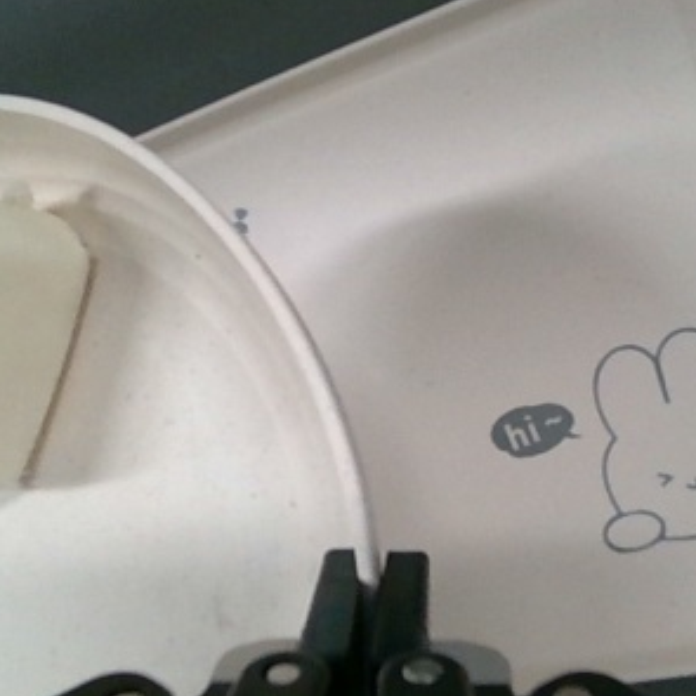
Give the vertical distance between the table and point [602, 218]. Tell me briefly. Measured up from the table, point [602, 218] is at 0mm.
